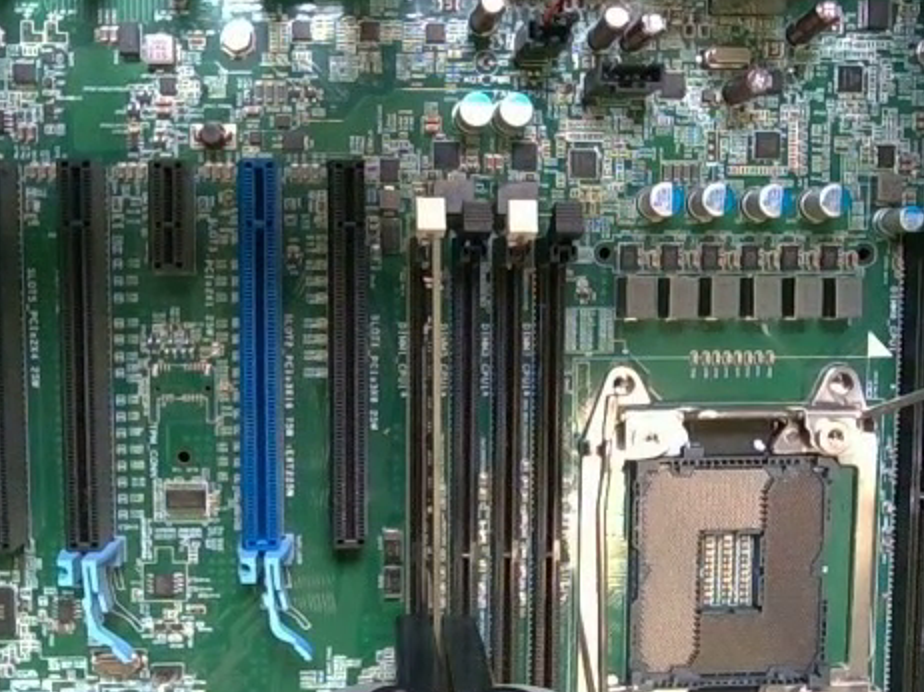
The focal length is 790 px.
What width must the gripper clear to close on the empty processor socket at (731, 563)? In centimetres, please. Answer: About 4.9 centimetres, judging by the image.
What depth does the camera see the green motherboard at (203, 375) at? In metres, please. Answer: Roughly 0.192 metres.
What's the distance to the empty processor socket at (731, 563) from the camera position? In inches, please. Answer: The depth is 7.8 inches.
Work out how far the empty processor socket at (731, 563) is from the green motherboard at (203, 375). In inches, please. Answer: Best guess: 5.6 inches.
